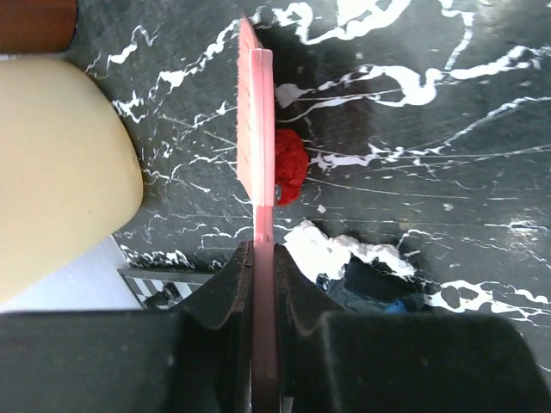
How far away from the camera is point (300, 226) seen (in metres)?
0.253

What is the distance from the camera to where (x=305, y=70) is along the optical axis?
0.624 ft

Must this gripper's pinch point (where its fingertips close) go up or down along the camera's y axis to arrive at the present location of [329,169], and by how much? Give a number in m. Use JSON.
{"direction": "up", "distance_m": 0.043}

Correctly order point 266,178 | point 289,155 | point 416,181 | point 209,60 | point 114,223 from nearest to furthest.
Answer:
point 266,178 < point 416,181 < point 289,155 < point 209,60 < point 114,223

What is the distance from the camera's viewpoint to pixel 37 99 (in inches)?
11.73

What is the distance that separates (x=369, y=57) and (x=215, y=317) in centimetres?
14.9

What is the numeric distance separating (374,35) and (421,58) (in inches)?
0.97

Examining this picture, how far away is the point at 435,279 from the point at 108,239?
518mm

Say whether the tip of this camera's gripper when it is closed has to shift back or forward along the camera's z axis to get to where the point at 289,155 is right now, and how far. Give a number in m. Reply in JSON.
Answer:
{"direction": "forward", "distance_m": 0.062}

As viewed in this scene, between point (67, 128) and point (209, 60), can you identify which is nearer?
point (209, 60)

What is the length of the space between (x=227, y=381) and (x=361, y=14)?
0.164 m

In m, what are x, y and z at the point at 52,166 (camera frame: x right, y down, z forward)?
(-0.192, -0.038, 0.295)

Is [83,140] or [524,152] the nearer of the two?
[524,152]

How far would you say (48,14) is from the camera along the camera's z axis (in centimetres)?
28.9

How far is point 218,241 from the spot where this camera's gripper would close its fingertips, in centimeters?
20.5

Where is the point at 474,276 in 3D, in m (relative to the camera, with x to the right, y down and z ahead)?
(0.116, 0.038, 0.188)

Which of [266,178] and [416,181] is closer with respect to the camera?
[266,178]

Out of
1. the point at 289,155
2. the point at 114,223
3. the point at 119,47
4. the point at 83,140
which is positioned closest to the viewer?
the point at 289,155

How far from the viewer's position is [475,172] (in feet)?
0.527

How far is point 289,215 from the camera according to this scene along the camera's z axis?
0.851ft

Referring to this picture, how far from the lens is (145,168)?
36.8cm

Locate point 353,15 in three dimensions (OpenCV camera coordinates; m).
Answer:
(0.040, -0.093, 0.160)

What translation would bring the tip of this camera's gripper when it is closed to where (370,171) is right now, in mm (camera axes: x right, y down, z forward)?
(61, -40, 47)

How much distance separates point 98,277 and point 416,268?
516 mm

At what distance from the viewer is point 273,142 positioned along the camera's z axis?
134 mm

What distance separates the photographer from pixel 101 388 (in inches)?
1.15

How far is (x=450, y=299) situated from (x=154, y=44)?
0.907ft
